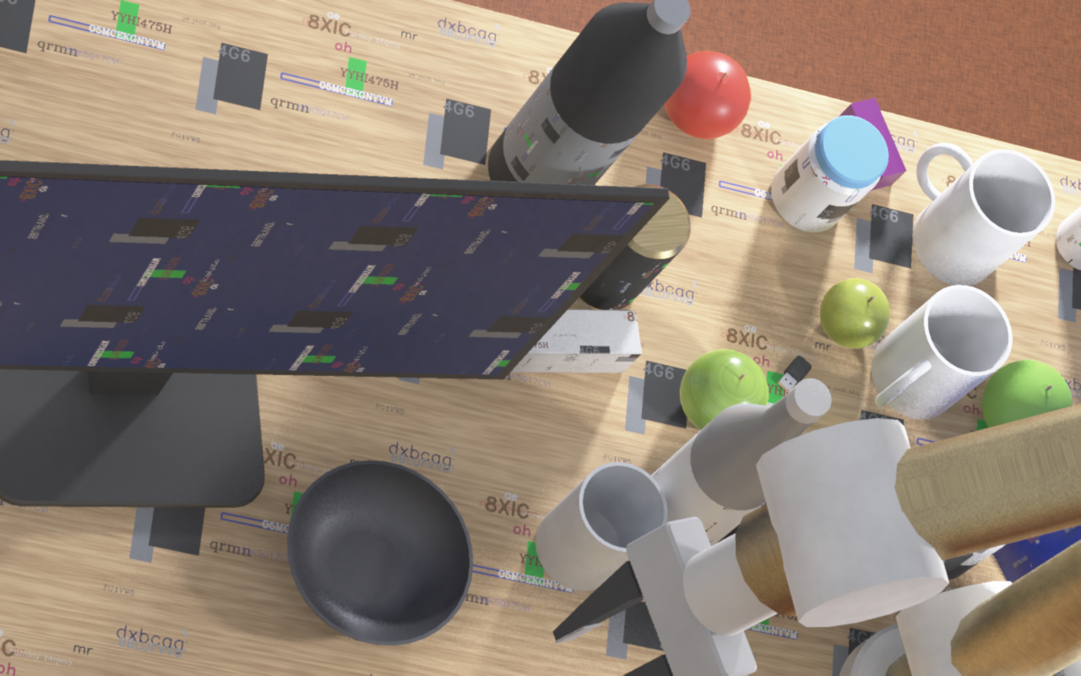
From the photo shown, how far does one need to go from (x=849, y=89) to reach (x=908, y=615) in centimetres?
154.7

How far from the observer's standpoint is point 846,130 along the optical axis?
2.889m

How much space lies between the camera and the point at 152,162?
109.22 inches

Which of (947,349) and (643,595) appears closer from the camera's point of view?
(643,595)

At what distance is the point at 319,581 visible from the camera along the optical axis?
268.2cm

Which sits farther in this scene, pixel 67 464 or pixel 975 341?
pixel 975 341

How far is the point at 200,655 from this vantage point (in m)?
2.631

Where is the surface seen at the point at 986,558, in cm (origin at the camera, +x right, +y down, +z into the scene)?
(38.0, 18.8, 290.4)

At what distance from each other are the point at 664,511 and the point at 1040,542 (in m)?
0.350

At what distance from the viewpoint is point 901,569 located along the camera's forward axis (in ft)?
6.971

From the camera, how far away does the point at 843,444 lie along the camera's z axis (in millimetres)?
2147

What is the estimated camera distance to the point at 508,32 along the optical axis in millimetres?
2937

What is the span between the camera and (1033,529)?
7.058ft

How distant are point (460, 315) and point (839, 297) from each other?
452mm

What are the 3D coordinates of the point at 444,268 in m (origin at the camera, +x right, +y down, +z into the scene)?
(-0.070, -0.051, 2.478)

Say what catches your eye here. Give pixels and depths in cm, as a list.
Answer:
- plug [795,373]: 289.6 cm
- bottle [731,456]: 262.0 cm

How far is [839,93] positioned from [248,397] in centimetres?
159.4

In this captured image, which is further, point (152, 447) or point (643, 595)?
point (152, 447)
